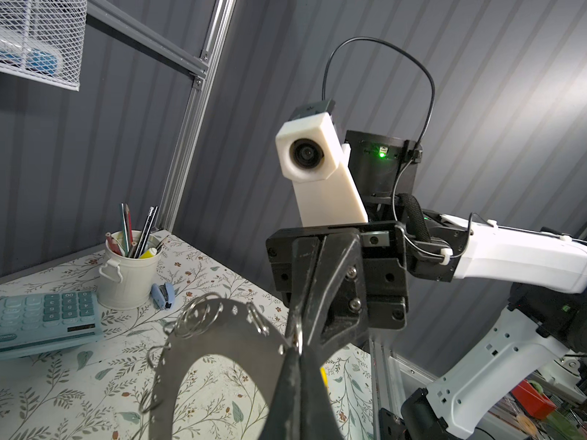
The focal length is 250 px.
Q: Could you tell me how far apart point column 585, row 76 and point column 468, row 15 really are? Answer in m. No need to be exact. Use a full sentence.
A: The distance of point column 585, row 76 from point column 468, row 15 is about 0.27 metres.
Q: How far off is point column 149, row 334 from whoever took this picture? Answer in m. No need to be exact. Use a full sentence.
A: The distance from the camera to point column 149, row 334 comes out to 0.47 metres.
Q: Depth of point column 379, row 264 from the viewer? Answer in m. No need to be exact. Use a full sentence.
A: The depth at point column 379, row 264 is 0.18 metres.
